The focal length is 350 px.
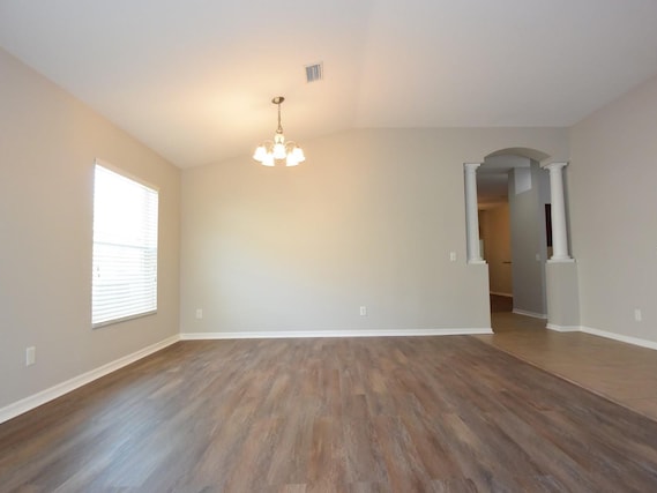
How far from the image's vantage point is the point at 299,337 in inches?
194

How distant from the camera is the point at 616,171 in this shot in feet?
14.4

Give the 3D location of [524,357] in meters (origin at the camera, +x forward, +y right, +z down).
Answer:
(3.59, 2.04, 1.15)

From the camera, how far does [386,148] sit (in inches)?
204

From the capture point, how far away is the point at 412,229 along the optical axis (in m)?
5.08

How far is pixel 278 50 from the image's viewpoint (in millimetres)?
3039

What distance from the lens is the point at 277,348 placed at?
4.32m

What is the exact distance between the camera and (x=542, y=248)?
621 cm

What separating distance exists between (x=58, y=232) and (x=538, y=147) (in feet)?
19.6

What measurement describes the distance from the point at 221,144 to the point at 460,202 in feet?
11.4

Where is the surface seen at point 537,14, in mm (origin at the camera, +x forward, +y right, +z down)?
(2947, 1786, -1981)

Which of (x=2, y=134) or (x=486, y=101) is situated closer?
(x=2, y=134)

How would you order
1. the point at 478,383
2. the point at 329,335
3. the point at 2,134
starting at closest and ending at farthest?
the point at 2,134 → the point at 478,383 → the point at 329,335

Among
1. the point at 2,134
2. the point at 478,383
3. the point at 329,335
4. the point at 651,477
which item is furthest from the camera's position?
the point at 329,335

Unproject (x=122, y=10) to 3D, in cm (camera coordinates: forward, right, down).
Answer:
(226, -133, -152)

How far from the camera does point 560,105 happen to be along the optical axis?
4.51 meters

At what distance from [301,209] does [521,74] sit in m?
3.14

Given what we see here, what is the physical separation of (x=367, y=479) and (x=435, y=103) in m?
4.26

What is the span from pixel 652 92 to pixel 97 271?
6147 millimetres

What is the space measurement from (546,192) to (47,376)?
24.2 ft

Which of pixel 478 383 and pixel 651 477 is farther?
pixel 478 383

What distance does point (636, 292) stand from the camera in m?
4.09

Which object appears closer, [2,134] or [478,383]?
[2,134]
